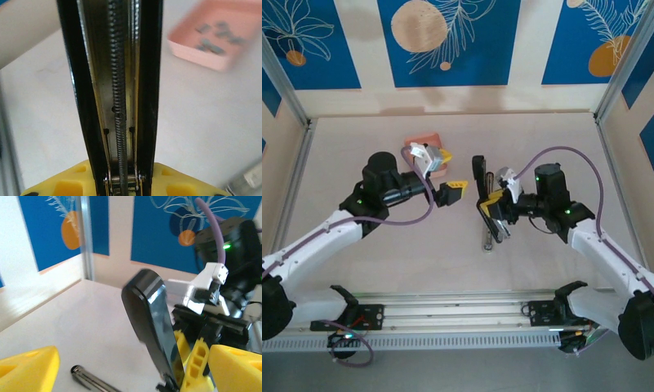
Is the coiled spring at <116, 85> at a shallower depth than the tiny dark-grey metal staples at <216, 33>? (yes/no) Yes
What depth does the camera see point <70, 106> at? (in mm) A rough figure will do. About 409 millimeters
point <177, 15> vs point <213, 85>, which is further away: Point <177, 15>
